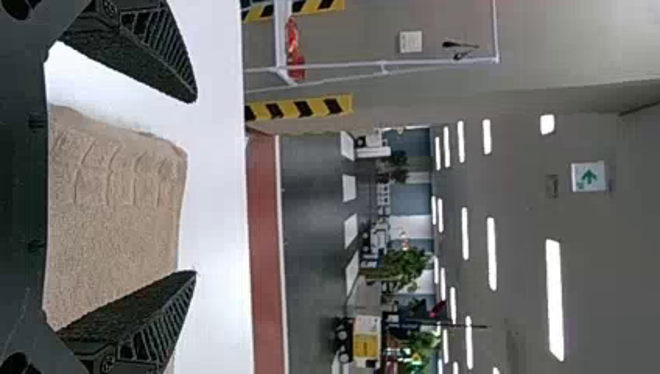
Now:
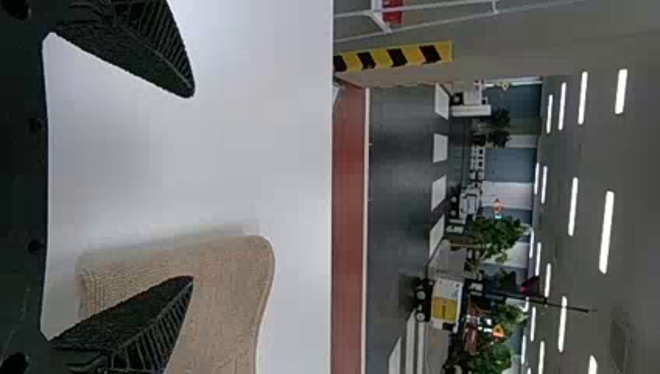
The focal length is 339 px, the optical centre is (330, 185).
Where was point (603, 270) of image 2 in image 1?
[493, 288]
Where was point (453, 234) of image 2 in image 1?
[368, 269]
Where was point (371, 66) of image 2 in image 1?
[279, 116]
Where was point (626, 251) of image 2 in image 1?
[508, 269]
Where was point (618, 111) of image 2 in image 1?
[487, 152]
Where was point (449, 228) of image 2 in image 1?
[363, 263]
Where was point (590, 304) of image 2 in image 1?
[487, 320]
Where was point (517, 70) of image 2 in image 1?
[407, 120]
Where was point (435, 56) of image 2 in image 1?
[337, 109]
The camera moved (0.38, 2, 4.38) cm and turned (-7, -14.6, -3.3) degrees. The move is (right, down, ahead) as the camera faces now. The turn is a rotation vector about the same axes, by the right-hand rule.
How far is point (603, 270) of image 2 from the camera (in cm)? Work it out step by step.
Match in image 1: (493, 288)
Lens distortion: small
Corrected for the turn = (493, 288) rotated by (7, 14.6, 3.3) degrees = (602, 271)
Disparity in x = 602 - 603 = -1 px, too small to triangulate
Estimated depth ~ 511.4 cm
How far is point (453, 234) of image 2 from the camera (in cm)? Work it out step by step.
Match in image 1: (368, 269)
Lens distortion: small
Corrected for the turn = (368, 269) rotated by (7, 14.6, 3.3) degrees = (454, 234)
Disparity in x = 454 - 453 = 1 px, too small to triangulate
Estimated depth ~ 847.1 cm
